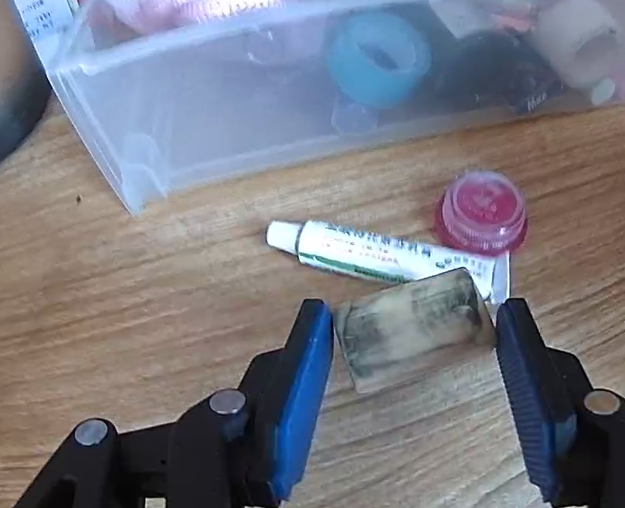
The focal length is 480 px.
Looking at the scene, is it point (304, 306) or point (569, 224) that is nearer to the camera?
point (304, 306)

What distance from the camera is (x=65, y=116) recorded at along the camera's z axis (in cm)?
24.2

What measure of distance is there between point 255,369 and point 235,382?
60 mm

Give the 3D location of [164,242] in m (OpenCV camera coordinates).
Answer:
(-0.060, -0.003, 0.187)

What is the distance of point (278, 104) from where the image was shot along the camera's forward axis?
16.6cm

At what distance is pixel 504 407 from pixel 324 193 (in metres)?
0.106

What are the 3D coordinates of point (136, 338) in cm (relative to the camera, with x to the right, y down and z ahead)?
(-6.6, 3.2, 16.6)

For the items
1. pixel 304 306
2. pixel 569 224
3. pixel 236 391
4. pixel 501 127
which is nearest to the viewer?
pixel 236 391

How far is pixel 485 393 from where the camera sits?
0.139 metres

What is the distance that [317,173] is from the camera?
0.638 feet

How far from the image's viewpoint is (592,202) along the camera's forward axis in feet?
0.553

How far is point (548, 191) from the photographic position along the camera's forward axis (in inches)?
6.86

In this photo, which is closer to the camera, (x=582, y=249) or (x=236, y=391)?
(x=236, y=391)

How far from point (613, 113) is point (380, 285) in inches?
5.90

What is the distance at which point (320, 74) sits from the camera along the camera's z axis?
157mm

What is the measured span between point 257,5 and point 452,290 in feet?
0.331

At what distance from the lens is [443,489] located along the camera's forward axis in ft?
0.411
